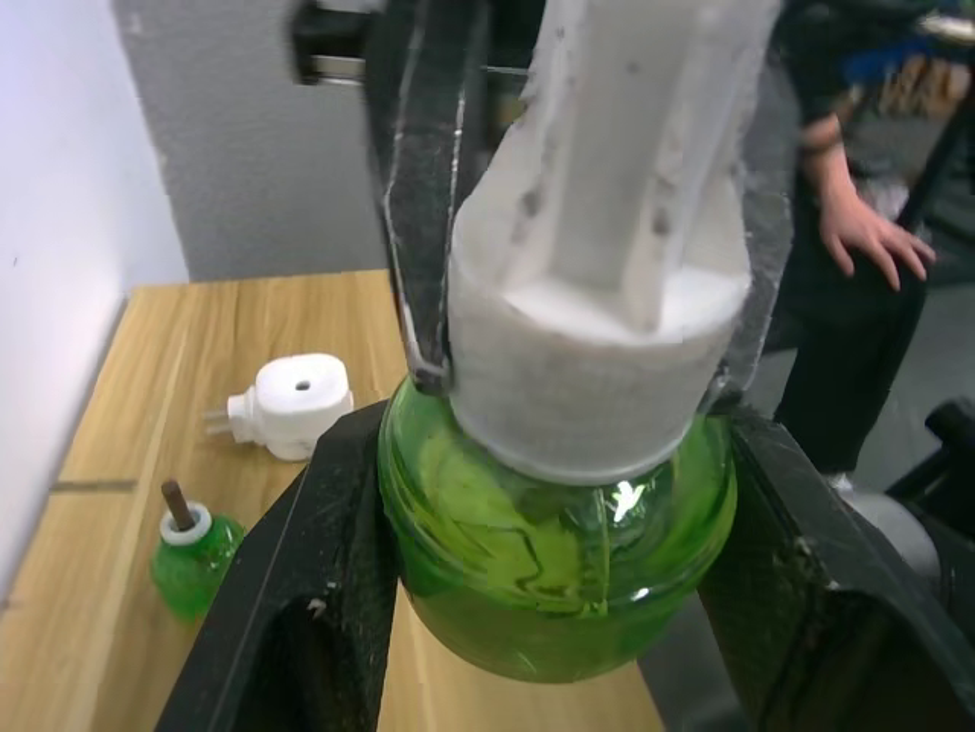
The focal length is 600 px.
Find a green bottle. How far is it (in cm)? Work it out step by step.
Pixel: (198, 542)
Opposite edges: (162, 596), (205, 509)
Span in the image = √((205 − 162)² + (596 − 509)²) = 97 px
True span ≈ 4.1 cm
Distance = focal length × true span / span in the image = 600 × 4.1 / 97 = 25.4 cm
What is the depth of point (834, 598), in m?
0.057
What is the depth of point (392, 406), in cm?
7.1
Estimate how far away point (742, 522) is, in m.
0.068
